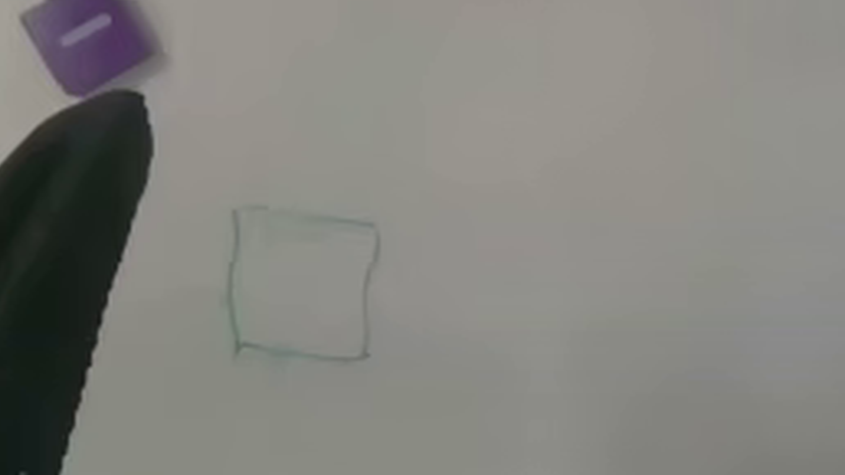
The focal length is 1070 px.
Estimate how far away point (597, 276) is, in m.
0.373
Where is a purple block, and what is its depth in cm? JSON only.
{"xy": [90, 34], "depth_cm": 34.1}
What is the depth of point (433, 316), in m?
0.368
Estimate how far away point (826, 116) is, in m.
0.380
